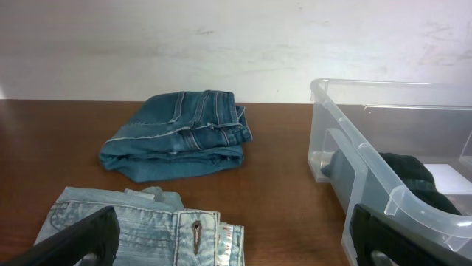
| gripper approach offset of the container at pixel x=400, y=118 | 0.295 m. |
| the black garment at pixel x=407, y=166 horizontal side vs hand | Right. |
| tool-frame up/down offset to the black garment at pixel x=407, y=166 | 0.107 m down. |
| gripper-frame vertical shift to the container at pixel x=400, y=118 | 0.079 m down. |
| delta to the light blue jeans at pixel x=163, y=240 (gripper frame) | 0.070 m left / 0.121 m down / 0.090 m forward. |
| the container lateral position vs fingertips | 0.273 m right. |
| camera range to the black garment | 0.317 m. |
